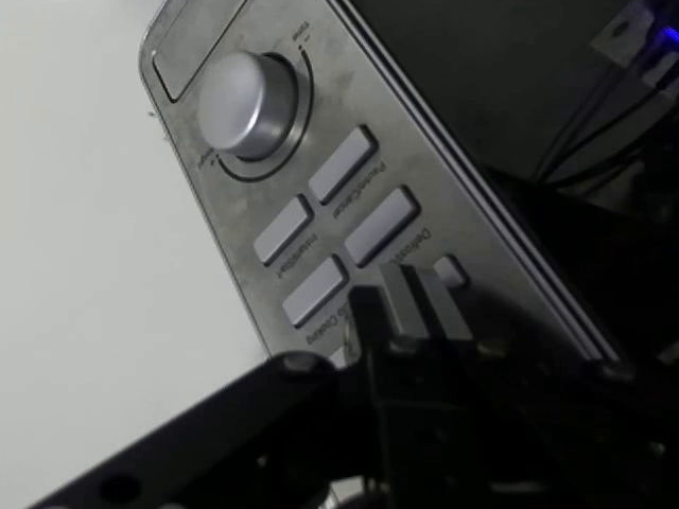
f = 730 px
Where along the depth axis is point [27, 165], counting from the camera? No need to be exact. Its depth is about 31 cm.
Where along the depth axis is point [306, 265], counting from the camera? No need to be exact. Its depth is about 20 cm.
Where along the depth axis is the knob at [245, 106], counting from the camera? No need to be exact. Its depth is about 21 cm.
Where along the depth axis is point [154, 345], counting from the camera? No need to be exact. Its depth is about 49 cm.
